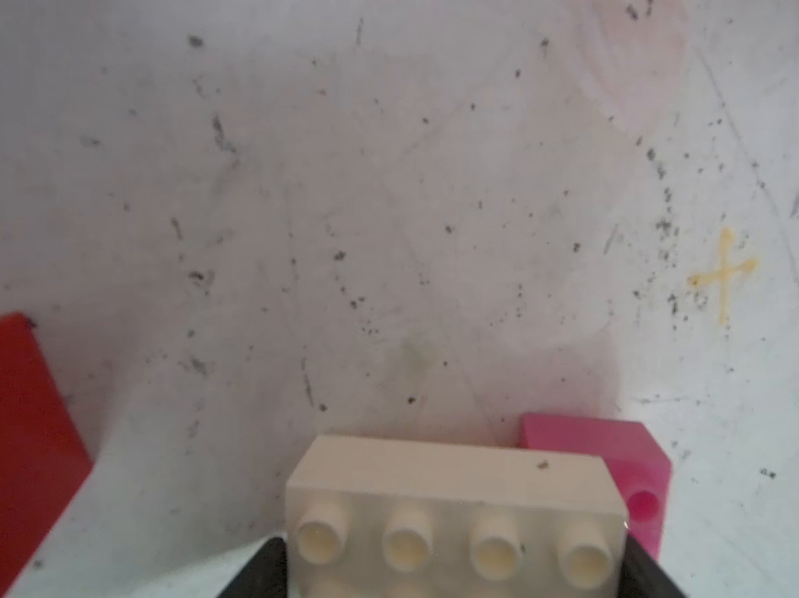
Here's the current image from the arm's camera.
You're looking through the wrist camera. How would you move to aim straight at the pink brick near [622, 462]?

Jog 41 mm right and 6 mm up.

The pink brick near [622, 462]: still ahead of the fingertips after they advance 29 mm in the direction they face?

No

